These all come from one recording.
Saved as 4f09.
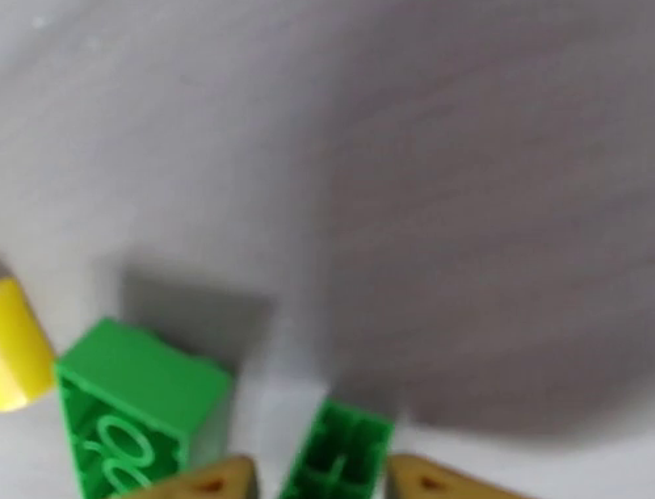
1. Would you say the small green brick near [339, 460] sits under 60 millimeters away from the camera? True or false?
false
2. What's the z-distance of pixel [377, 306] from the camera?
93 millimeters
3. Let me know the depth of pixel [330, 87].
77 millimeters
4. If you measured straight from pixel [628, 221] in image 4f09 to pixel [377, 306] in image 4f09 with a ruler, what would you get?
43 millimeters
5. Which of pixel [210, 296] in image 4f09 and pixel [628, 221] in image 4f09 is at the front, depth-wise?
pixel [628, 221] in image 4f09
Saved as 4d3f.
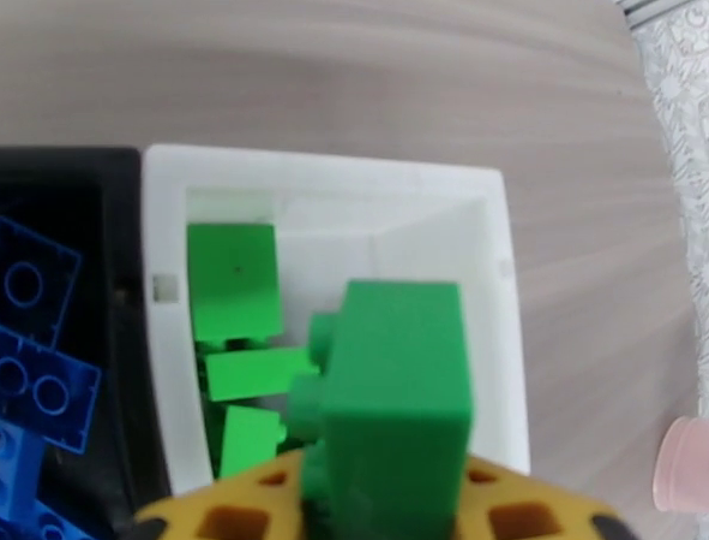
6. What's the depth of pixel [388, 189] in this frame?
150 millimeters
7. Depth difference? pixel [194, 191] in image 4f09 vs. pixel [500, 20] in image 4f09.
28 millimeters
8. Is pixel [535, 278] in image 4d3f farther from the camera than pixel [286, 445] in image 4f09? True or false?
true
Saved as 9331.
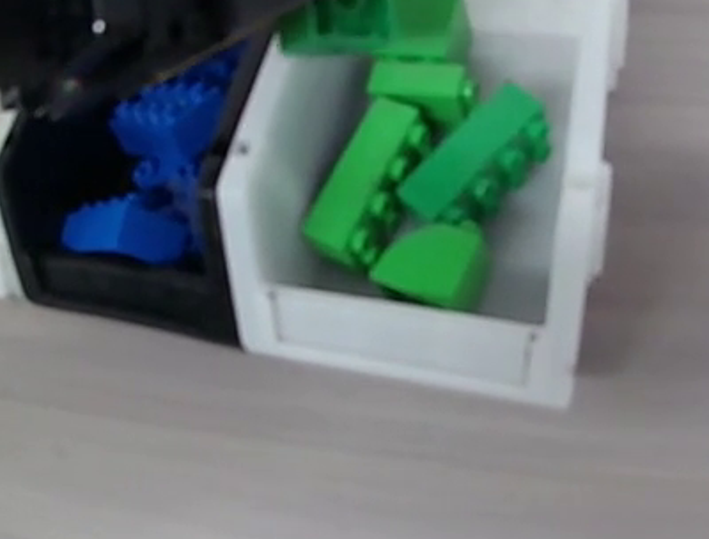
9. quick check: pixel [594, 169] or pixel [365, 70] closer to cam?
pixel [594, 169]
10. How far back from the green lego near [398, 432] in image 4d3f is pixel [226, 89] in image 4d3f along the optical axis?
152 millimeters
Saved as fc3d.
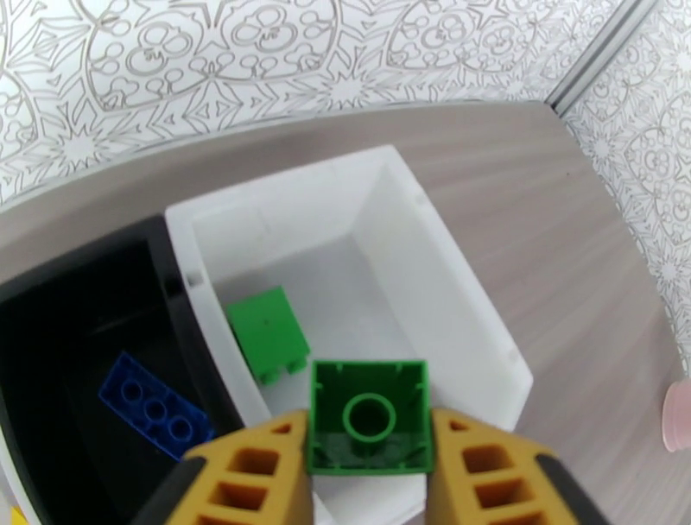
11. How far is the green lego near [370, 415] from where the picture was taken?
93 millimeters
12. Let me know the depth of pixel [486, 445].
67 millimeters
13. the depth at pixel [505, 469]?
62 millimeters
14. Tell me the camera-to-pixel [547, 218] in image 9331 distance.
287 millimeters
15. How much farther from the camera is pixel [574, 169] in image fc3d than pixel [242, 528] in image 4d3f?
306 millimeters
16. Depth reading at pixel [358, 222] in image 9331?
273 millimeters
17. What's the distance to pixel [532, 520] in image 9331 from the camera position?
248 millimeters
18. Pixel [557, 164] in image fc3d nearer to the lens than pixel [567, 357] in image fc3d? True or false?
false
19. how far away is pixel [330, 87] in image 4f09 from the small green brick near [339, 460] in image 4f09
62 millimeters
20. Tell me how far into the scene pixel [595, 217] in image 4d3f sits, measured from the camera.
333 millimeters
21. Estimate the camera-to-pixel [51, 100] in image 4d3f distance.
170 millimeters
